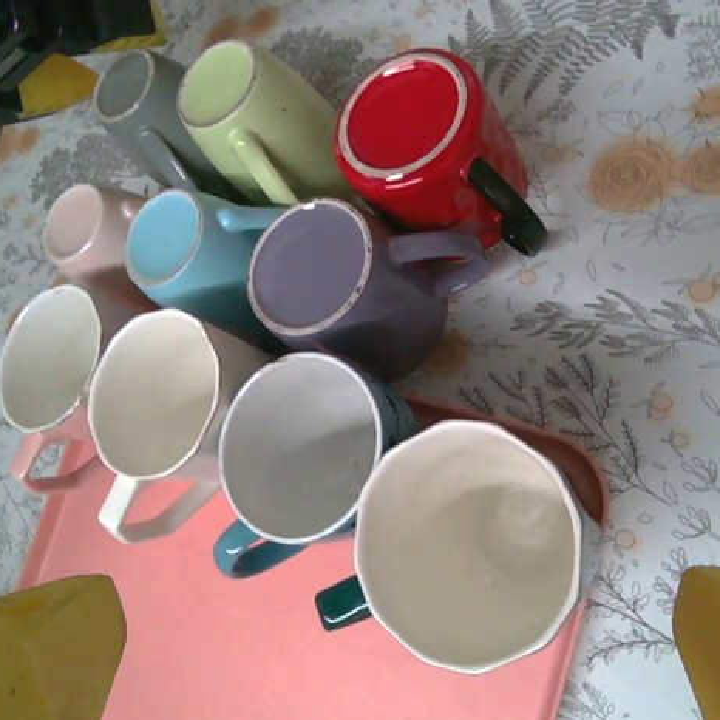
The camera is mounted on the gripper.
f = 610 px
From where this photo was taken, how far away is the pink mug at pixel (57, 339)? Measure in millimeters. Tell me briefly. That's 355 millimeters.
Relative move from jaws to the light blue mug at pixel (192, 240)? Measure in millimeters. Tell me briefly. Roughly 103 millimeters left, 0 millimeters up and 245 millimeters forward.
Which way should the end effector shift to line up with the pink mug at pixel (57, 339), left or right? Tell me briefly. Left!
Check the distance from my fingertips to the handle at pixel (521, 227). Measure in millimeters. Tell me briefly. My estimate: 244 millimeters.
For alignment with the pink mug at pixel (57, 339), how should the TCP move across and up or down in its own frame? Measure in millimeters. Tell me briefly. It's 196 millimeters left and 62 millimeters down.
